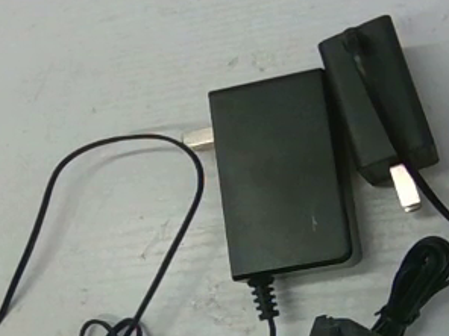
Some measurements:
the black plastic power adapter @ column 375, row 103 estimated length (cm) = 6
depth reading for the black plastic power adapter @ column 375, row 103 (cm) = 22
